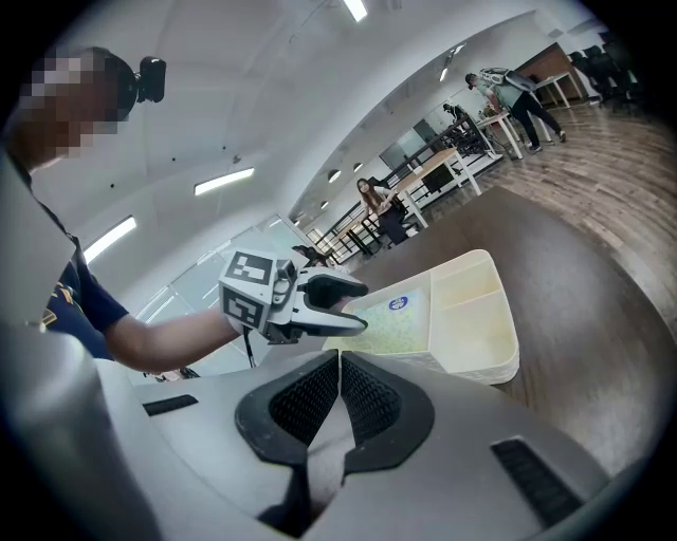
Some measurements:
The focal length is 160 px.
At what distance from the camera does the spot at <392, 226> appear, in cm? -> Somewhere near 220.5 cm.
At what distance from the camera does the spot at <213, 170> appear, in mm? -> Close to 2375 mm.
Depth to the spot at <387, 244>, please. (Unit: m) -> Maybe 2.908 m.
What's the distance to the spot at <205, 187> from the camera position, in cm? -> It's about 182.0 cm away.
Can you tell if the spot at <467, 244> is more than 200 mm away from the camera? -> Yes
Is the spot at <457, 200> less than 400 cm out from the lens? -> Yes
